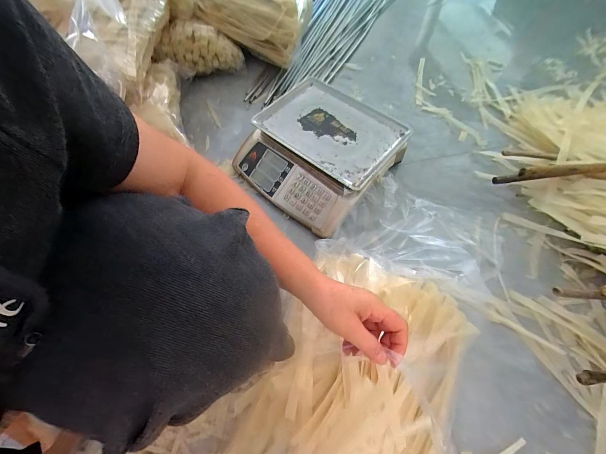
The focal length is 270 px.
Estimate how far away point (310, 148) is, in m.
0.649
